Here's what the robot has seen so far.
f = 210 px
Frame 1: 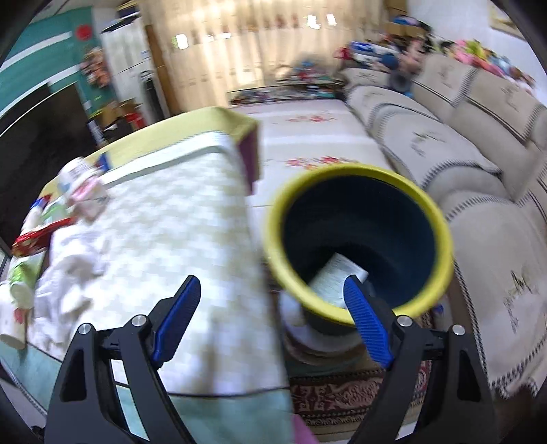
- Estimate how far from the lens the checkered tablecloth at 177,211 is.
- 8.0 inches
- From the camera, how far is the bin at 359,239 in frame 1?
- 14.2 inches
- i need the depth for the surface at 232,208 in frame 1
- 8.5 inches
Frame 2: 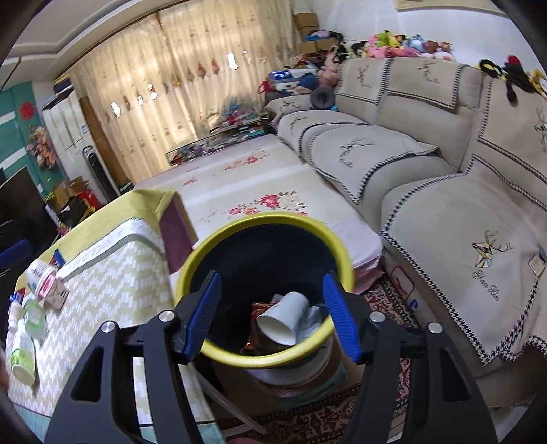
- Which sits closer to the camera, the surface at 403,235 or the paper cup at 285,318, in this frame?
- the paper cup at 285,318
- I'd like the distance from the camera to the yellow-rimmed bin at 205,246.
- 12.3 inches
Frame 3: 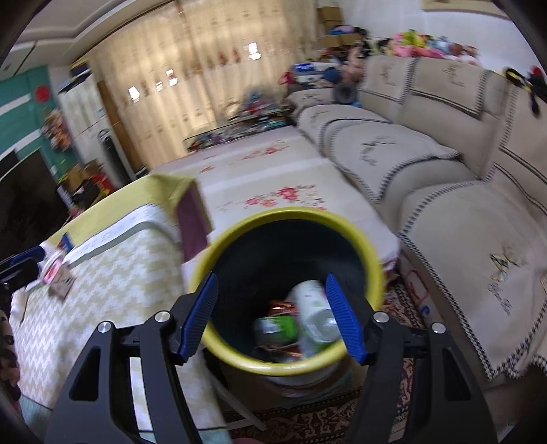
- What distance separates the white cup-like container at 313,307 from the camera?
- 11.6 inches
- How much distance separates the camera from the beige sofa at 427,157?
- 26.8 inches
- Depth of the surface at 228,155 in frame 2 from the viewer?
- 79.5 inches
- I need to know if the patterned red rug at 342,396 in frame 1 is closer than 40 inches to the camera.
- yes
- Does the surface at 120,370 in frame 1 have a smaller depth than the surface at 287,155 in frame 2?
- yes
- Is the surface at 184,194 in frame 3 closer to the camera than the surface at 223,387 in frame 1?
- no
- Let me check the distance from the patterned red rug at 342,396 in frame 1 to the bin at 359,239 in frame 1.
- 24.7 inches
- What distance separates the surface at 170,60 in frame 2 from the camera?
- 69.7 inches
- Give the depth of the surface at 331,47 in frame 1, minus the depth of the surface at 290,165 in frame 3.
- 13.7 inches
